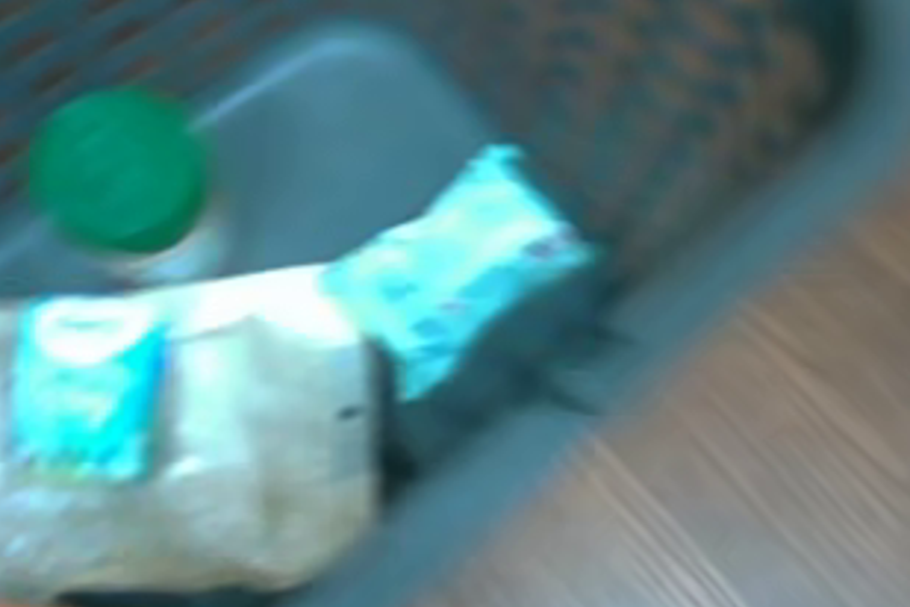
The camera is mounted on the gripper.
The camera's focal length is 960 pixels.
- Would the green-lidded jar mostly fit inside a crop of the image's right half?
- No.
- To push the green-lidded jar off the nearer of the photo's left and right edges, which side of it do I poke, right or left?
- Right.
